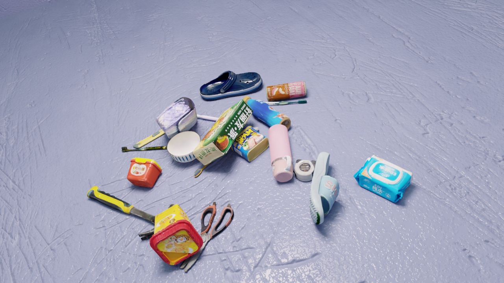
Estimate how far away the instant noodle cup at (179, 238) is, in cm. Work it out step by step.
Edges: (157, 214), (187, 258)
Real span across the view: about 14.3 cm
Span in pixels = sqrt((187 - 157)^2 + (258 - 214)^2) = 53 px
Focal length: about 360 px
Depth = focal length * real span / span in pixels = 360 * 14.3 / 53 = 97.1 cm
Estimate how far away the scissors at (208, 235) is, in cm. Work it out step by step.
Edges: (232, 208), (180, 268)
Real span across the view: about 22.3 cm
Span in pixels = sqrt((232 - 180)^2 + (268 - 208)^2) = 79 px
Depth = focal length * real span / span in pixels = 360 * 22.3 / 79 = 101.6 cm
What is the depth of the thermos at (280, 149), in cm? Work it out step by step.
Edges: (276, 124), (284, 182)
Real span across the view: about 18.3 cm
Span in pixels = sqrt((284 - 276)^2 + (182 - 124)^2) = 59 px
Depth = focal length * real span / span in pixels = 360 * 18.3 / 59 = 111.7 cm
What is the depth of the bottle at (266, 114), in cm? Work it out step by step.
Edges: (243, 98), (289, 128)
Real span across the view: about 19.4 cm
Span in pixels = sqrt((289 - 243)^2 + (128 - 98)^2) = 55 px
Depth = focal length * real span / span in pixels = 360 * 19.4 / 55 = 127.0 cm
